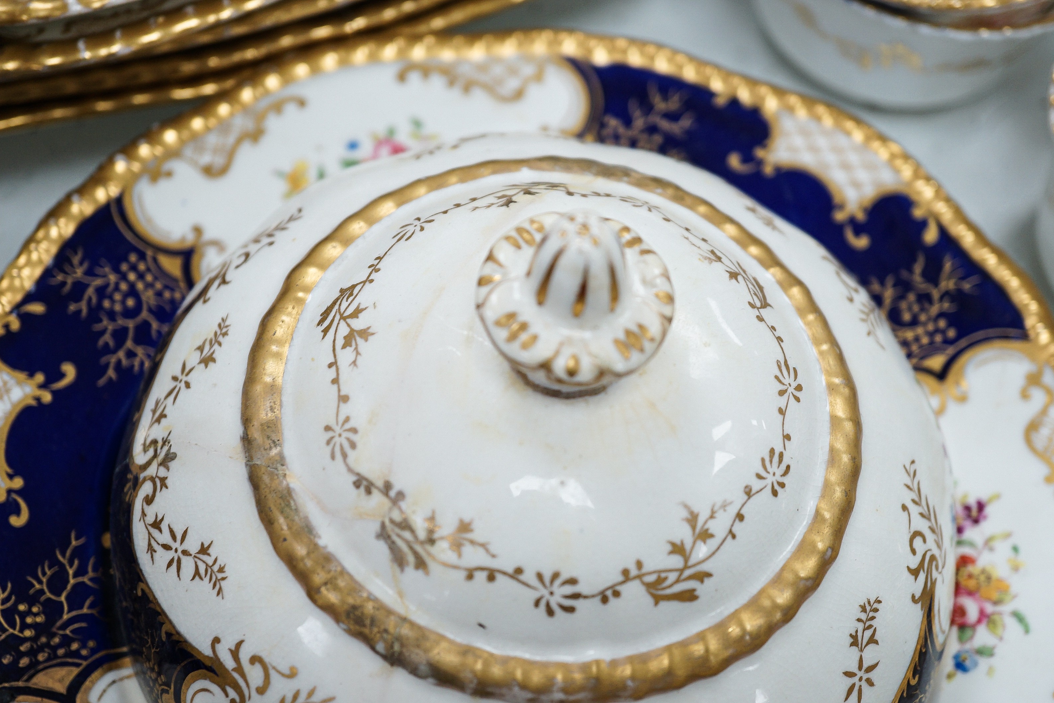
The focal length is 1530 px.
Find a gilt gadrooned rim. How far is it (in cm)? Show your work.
Position in the image: (514, 668)
Edge pixels: (248, 433), (838, 548)
Apparent size = √((838 − 248)² + (548 − 433)²) = 601 px
Physical size ≈ 9.4 cm
Distance from the camera = focal length × physical size ÷ apparent size = 1530 × 9.4 ÷ 601 = 23.9 cm
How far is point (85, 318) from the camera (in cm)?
32.4
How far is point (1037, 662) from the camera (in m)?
0.309
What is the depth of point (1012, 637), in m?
0.313
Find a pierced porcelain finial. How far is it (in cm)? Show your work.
Position in the image: (574, 300)
Edge pixels: (480, 277), (668, 324)
Apparent size = √((668 − 480)² + (324 − 277)²) = 194 px
Physical size ≈ 2.7 cm
Distance from the camera = focal length × physical size ÷ apparent size = 1530 × 2.7 ÷ 194 = 21.3 cm
